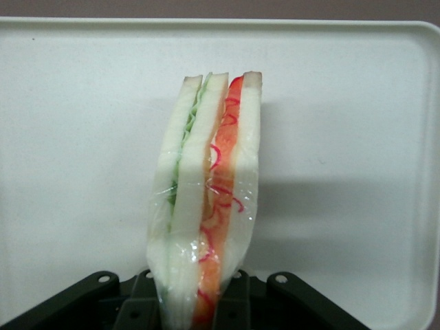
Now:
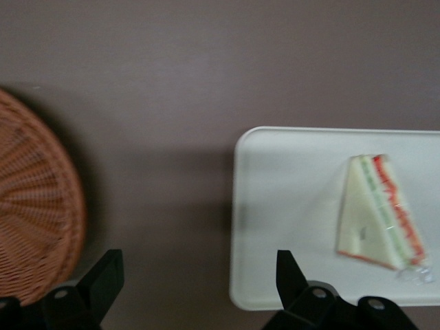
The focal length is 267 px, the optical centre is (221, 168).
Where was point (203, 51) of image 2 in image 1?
out of view
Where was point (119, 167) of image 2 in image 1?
out of view
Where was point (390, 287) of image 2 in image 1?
hidden
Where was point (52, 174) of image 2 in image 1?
out of view
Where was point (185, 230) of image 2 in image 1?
out of view
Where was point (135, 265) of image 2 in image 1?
out of view
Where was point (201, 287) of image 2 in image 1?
out of view
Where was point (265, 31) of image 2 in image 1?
out of view
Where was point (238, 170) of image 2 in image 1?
out of view
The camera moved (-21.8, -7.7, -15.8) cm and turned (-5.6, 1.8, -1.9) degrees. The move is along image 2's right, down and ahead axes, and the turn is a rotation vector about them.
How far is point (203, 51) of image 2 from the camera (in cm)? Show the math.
Match in image 1: out of view, so can't triangulate
Depth by eye ≈ 31.9 cm
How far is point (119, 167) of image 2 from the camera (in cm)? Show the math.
Match in image 1: out of view, so can't triangulate
Depth by eye ≈ 34.0 cm
